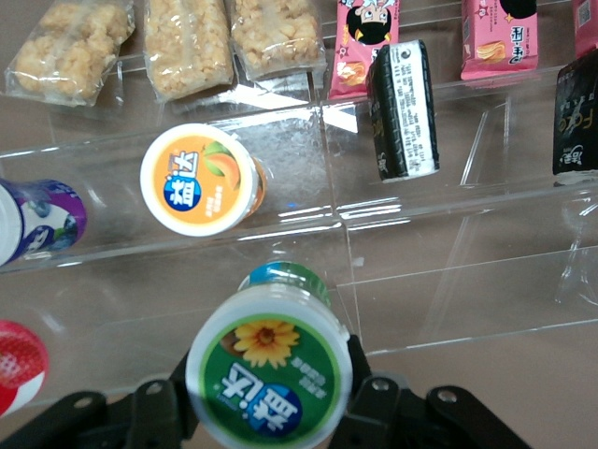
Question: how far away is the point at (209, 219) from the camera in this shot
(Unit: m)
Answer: Approximately 0.174 m.

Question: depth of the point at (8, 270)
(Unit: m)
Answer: Approximately 0.189 m.

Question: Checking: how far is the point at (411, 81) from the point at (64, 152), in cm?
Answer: Approximately 31.7 cm.

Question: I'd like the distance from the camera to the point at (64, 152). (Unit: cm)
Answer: Approximately 33.6 cm.

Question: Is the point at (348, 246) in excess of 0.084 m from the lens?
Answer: Yes.

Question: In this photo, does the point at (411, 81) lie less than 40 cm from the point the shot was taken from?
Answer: Yes.

